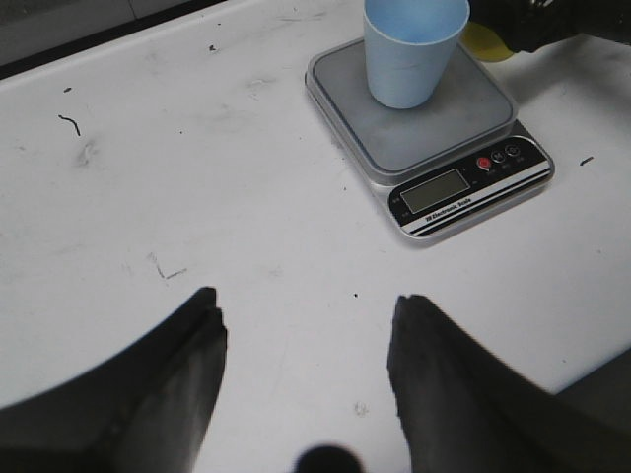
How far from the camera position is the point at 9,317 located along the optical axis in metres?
0.372

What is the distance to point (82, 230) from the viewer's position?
0.406 m

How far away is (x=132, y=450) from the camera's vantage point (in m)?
0.069

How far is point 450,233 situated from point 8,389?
0.350 m

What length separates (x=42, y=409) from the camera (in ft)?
0.221

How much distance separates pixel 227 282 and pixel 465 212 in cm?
19.7

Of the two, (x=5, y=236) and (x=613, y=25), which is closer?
(x=613, y=25)

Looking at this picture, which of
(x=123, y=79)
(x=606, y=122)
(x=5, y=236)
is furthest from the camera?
(x=123, y=79)

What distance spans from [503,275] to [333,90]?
0.684ft

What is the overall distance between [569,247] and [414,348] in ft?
1.101

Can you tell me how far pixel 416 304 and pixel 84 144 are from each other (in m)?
0.422

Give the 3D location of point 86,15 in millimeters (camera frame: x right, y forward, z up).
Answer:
(-229, 486, 199)

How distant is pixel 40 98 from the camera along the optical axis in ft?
1.561

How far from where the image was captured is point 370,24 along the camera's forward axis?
0.337 meters

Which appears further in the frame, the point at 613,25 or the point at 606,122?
the point at 606,122

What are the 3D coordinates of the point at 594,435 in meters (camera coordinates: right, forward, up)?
(0.038, 0.066, -0.030)

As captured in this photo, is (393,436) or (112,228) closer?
(393,436)

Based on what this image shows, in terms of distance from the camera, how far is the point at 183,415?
9.0cm

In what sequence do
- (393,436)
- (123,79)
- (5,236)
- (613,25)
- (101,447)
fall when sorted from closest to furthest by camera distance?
(101,447) → (393,436) → (613,25) → (5,236) → (123,79)

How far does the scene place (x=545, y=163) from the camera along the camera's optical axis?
40.4 cm

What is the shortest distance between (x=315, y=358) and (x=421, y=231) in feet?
0.414

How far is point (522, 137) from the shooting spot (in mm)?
416

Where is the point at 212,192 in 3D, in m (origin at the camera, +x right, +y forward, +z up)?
(-0.090, 0.421, 0.019)
